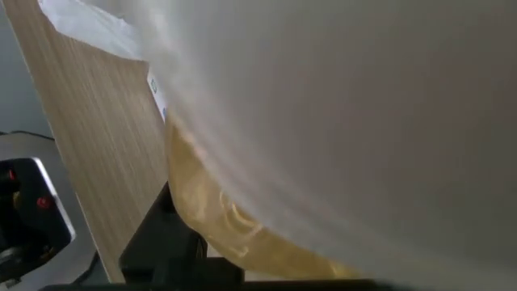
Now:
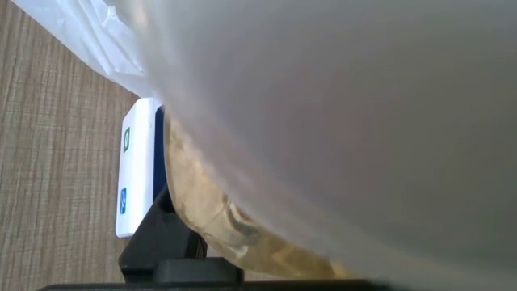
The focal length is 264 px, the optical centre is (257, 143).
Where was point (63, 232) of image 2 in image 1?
[150, 141]
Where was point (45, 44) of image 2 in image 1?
[97, 58]
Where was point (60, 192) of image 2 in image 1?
[140, 125]
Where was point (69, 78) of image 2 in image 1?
[116, 70]
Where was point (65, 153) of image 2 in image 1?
[134, 107]
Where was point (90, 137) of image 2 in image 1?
[140, 96]
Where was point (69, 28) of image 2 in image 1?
[107, 44]
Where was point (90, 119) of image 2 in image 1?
[136, 87]
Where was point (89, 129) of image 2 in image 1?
[138, 92]
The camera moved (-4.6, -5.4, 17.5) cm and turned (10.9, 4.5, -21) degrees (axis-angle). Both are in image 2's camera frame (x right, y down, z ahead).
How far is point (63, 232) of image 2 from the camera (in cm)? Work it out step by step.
Same point in image 1: (150, 141)
Lens distortion: small
Without the rotation = (150, 141) rotated by (-10.9, -4.5, 21) degrees = (124, 147)
Shift in y = 147 − 232 = -85 px
Pixels from centre = 147 − 143 = 4 px
Depth = (focal length × move down − pixels from centre × move ahead) ÷ shift = (264 × (-5.4) − 4 × 17.5) ÷ (-85) = (-1425.6 − 70) ÷ (-85) = -1495.6 ÷ (-85) = 17.6 cm
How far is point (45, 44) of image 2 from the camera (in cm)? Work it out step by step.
Same point in image 1: (97, 58)
Lens distortion: small
Without the rotation = (97, 58) rotated by (-10.9, -4.5, 21) degrees = (111, 54)
Shift in x = 111 − 45 = 66 px
Pixels from centre = 111 − 257 = -146 px
Depth = (focal length × move right − pixels from centre × move ahead) ÷ shift = (264 × (-4.6) − (-146) × 17.5) ÷ 66 = (-1214.4 − (-2555)) ÷ 66 = 1340.6 ÷ 66 = 20.3 cm
